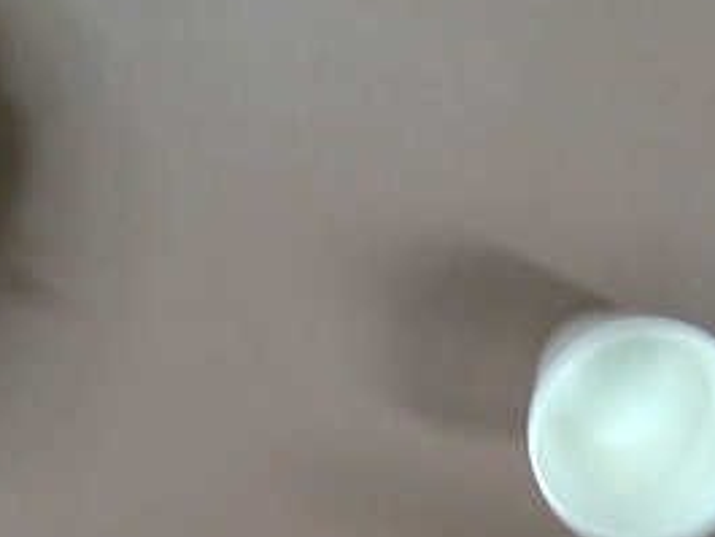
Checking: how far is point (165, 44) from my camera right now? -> Around 41 cm
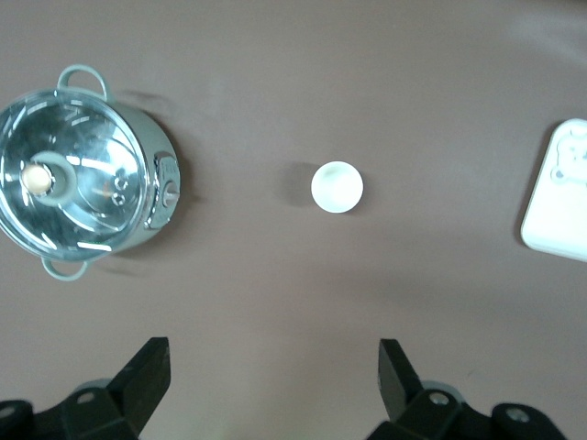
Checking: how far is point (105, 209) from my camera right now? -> Around 53 cm
